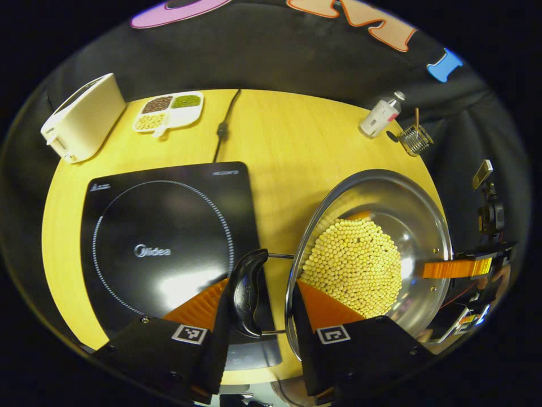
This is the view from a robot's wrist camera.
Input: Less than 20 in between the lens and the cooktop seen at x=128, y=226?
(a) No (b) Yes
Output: b
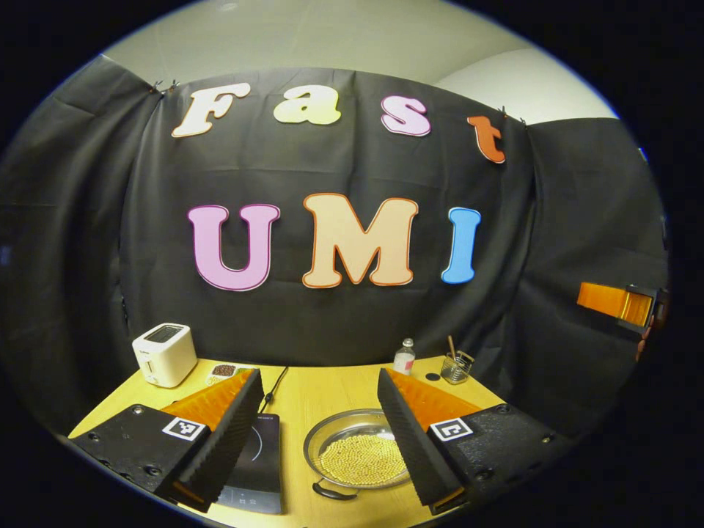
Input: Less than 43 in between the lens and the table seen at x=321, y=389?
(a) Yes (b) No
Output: a
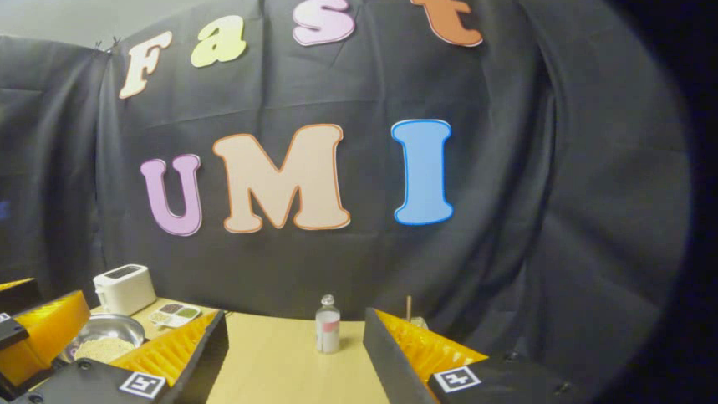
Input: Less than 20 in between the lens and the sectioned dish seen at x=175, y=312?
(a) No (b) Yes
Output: a
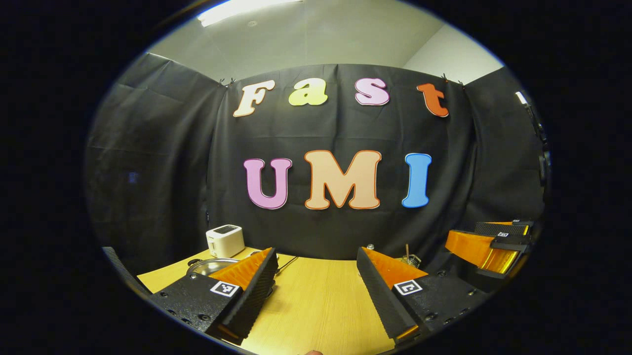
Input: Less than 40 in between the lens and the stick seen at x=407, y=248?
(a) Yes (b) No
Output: a
